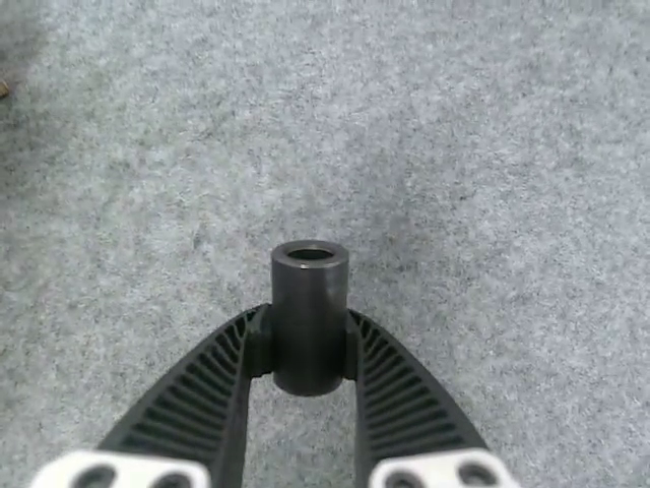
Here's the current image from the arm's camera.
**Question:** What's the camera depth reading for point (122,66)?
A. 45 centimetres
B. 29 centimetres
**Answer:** B. 29 centimetres

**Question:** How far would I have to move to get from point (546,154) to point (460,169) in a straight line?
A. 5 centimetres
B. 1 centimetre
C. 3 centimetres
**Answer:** A. 5 centimetres

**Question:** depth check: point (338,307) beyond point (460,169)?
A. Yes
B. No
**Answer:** B. No

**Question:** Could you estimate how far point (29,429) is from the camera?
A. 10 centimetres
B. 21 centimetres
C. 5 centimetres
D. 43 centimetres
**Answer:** B. 21 centimetres

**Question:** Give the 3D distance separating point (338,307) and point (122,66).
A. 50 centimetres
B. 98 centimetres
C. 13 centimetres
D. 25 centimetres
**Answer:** D. 25 centimetres

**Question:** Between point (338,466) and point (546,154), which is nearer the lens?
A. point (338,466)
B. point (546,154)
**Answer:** A. point (338,466)

